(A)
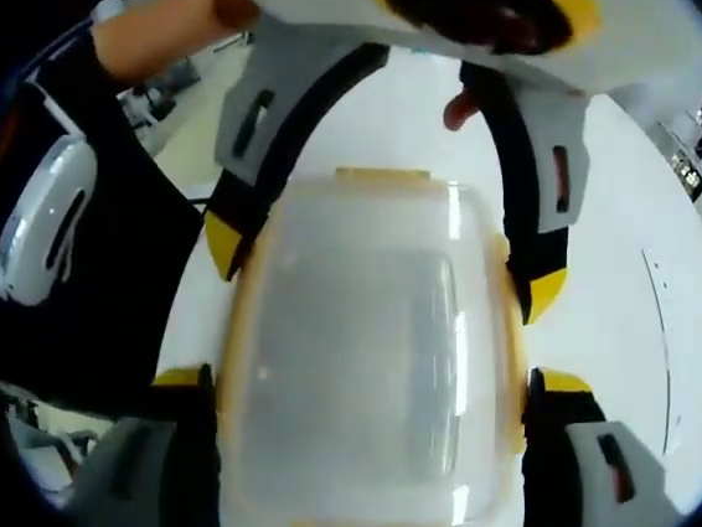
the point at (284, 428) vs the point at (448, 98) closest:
the point at (284, 428)
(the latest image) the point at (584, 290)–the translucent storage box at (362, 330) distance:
22cm
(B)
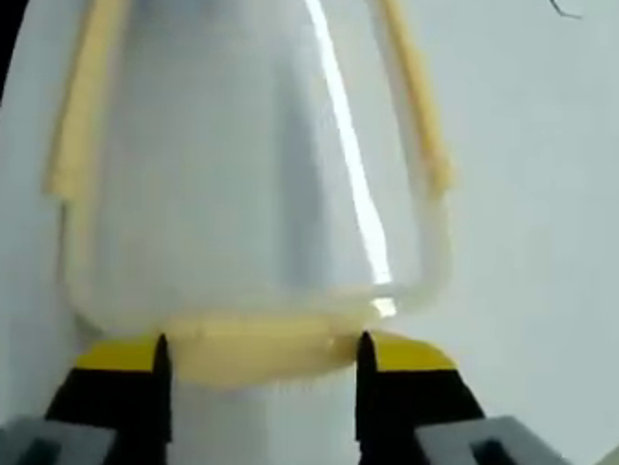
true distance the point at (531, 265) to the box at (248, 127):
23cm
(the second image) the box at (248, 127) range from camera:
25cm
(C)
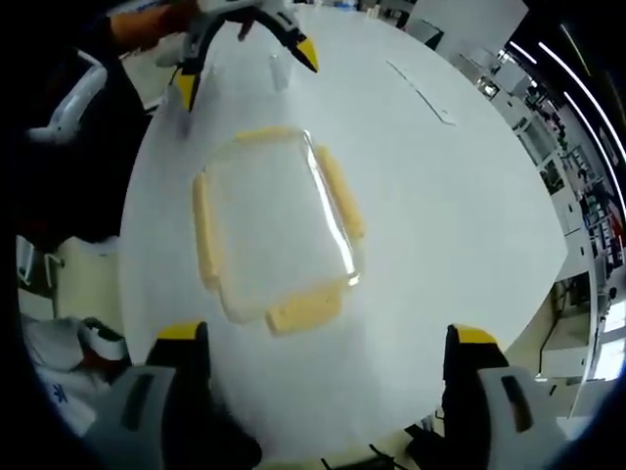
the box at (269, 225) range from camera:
20cm
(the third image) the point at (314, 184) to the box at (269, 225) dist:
7cm
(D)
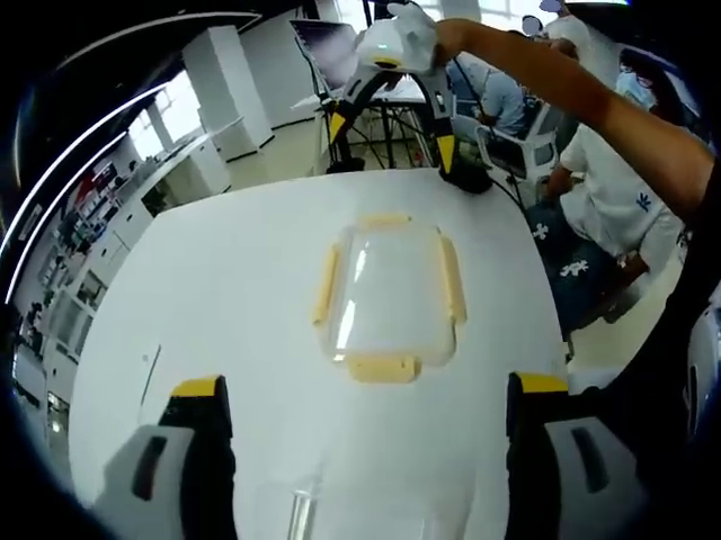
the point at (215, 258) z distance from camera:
39cm
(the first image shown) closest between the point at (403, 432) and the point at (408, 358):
the point at (403, 432)
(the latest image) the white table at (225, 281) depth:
34cm
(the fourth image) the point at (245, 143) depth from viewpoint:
309cm
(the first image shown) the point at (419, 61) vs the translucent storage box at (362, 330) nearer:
the translucent storage box at (362, 330)
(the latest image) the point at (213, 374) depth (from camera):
24cm
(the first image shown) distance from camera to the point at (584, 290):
18cm
